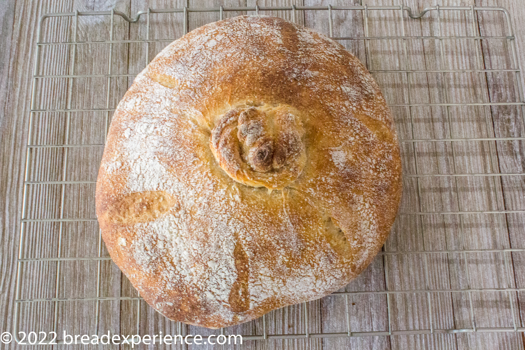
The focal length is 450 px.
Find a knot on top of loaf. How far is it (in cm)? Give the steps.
Location: (260, 144)
Edge pixels: (211, 135), (305, 154)
Apparent size = √((305 - 211)² + (154 - 135)²) = 96 px
Physical size ≈ 6.4 cm
Distance from the camera = focal length × physical size / apparent size = 450 × 6.4 / 96 = 30.0 cm
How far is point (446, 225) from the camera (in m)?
0.437
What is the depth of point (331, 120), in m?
0.331
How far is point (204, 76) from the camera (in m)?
0.340
